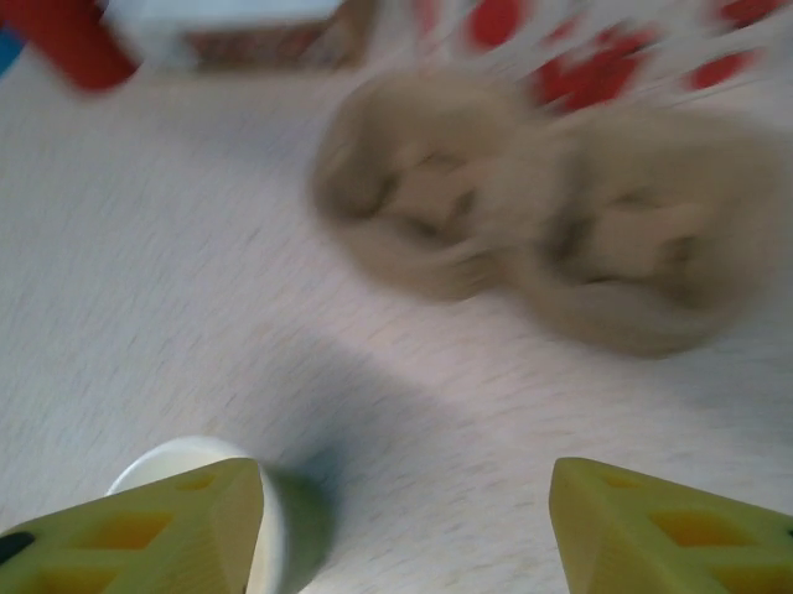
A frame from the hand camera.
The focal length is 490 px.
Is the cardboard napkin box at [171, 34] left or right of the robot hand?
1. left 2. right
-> 1. left
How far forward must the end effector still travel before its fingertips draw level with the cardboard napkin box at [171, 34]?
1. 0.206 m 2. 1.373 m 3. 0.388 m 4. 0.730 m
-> 3. 0.388 m
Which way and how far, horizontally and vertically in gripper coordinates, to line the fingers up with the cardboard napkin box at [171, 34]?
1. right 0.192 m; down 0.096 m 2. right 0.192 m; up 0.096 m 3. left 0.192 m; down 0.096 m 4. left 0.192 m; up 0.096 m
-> 4. left 0.192 m; up 0.096 m
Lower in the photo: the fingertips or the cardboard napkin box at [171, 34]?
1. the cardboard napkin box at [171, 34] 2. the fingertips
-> 2. the fingertips
